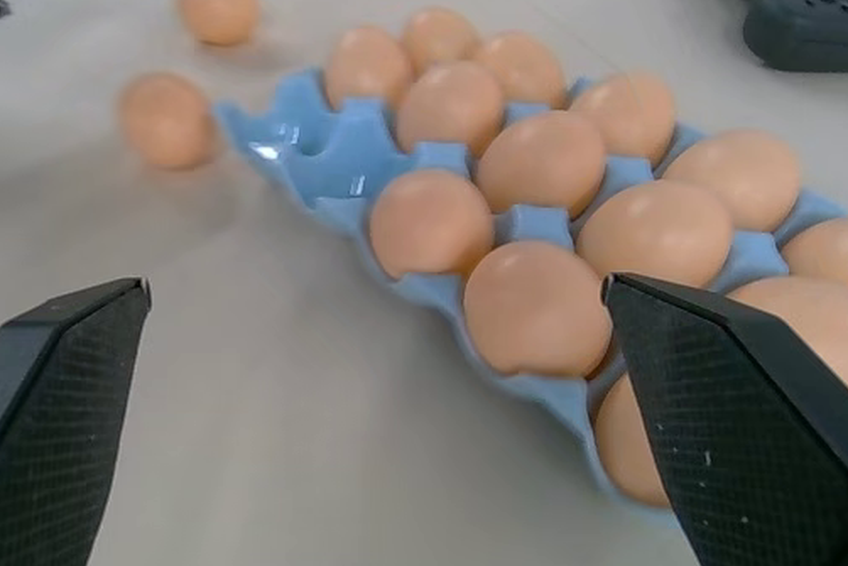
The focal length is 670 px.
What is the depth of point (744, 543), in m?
0.069
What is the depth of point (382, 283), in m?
0.252
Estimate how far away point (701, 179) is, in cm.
24.6
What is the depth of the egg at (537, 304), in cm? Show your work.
Real size ≈ 4.2 cm
Opposite edges: (537, 240), (537, 372)
Size in pixels = 372 - 240 = 132 px
Depth = focal length * real size / size in pixels = 670 * 4.2 / 132 = 21.3 cm
